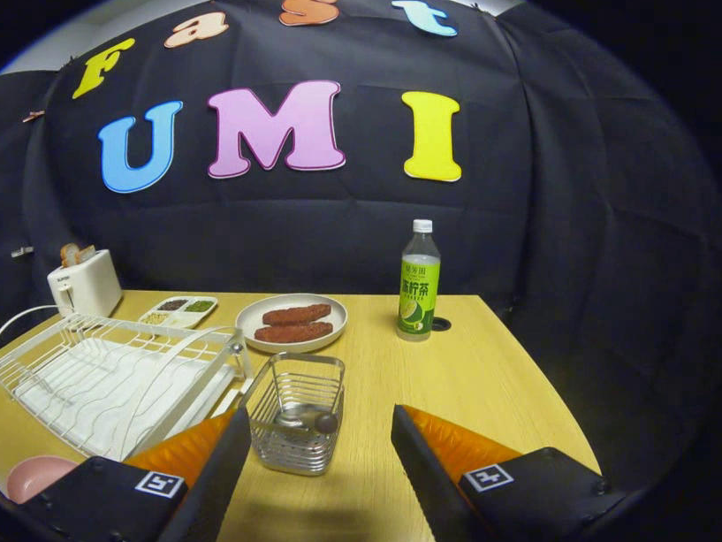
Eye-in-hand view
> What's the depth of point <546, 271> in this frame (cm)?
71
> how far past point <209, 309> is point <294, 240>, depth-wise
(Unit: cm)
17
> What's the depth to the dish rack @ <116, 380> (cm)?
27
> What's the camera depth reading for point <303, 291> (cm)?
72
> Looking at this photo, what's the depth of point <94, 173> (cm)?
54
> Check if point <507, 459> is closer to camera than point <477, 306>. Yes or no?
Yes
